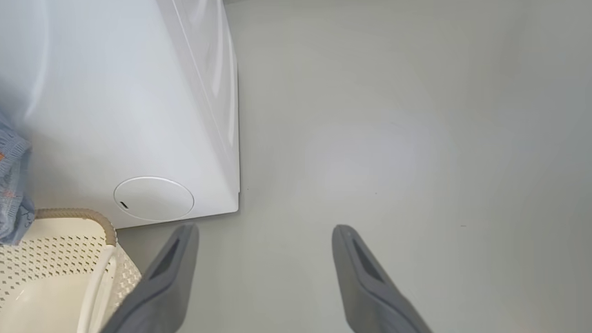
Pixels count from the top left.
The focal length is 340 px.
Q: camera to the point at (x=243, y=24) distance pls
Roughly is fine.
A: About 94 cm.
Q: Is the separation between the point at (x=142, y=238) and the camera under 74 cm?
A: Yep.
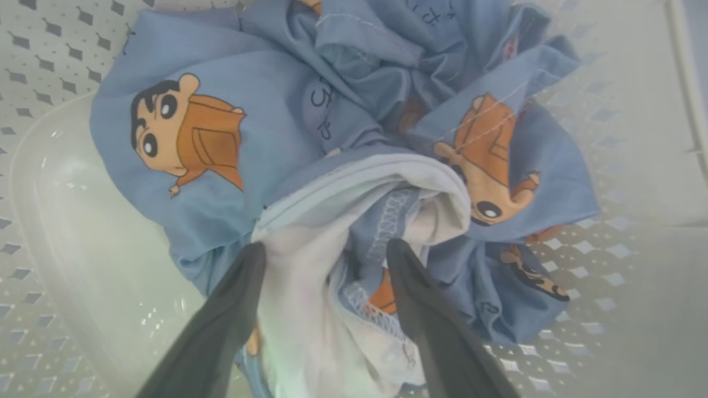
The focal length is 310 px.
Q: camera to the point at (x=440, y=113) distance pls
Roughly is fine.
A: About 11 cm.
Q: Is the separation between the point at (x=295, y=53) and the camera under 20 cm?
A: Yep.
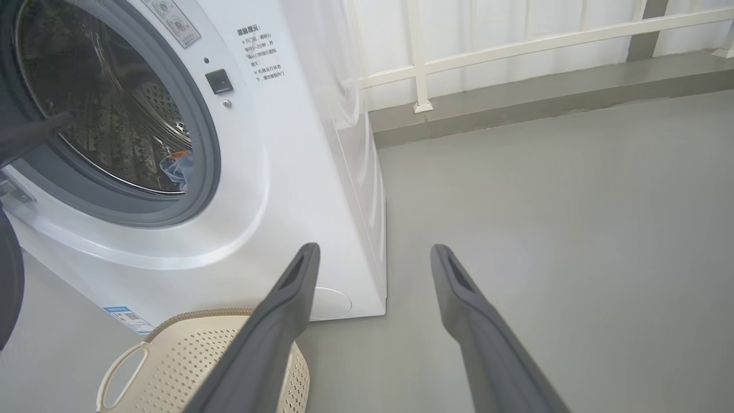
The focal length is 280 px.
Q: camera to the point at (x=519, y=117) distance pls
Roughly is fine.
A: About 101 cm.
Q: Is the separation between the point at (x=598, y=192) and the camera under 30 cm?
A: Nope.
